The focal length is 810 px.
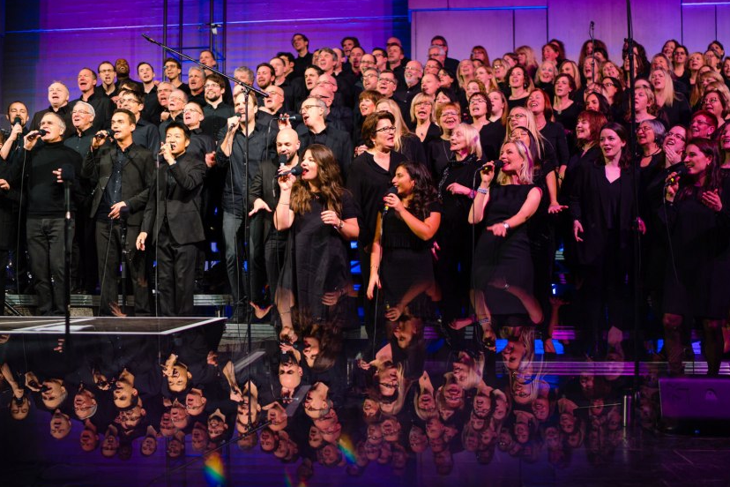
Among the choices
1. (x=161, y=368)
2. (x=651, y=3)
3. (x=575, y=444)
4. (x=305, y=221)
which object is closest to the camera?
(x=575, y=444)

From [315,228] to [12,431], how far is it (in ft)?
7.66

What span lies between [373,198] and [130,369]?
6.05 feet

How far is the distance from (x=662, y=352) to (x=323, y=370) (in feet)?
5.04

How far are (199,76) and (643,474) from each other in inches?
220

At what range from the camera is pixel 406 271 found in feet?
14.6

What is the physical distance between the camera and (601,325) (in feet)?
14.4

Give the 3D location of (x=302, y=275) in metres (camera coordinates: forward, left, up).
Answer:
(4.58, 0.35, -0.18)

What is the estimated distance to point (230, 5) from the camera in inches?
410

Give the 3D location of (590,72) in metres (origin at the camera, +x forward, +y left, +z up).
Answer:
(6.65, -1.86, 1.41)

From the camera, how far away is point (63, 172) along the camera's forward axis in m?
4.10

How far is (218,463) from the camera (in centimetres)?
213

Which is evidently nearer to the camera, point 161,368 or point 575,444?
point 575,444

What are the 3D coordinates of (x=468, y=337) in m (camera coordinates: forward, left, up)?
(4.02, -0.52, -0.47)

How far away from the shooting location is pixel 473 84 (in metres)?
5.81

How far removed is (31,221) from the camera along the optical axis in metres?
5.12

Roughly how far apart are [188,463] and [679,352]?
7.82 feet

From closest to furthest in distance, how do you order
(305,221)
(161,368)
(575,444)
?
(575,444) < (161,368) < (305,221)

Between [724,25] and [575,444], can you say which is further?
[724,25]

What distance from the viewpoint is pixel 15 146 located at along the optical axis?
4928 mm

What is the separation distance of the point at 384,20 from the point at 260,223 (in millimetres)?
5875

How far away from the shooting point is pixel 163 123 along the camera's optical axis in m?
5.57

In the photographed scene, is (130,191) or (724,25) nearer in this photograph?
(130,191)
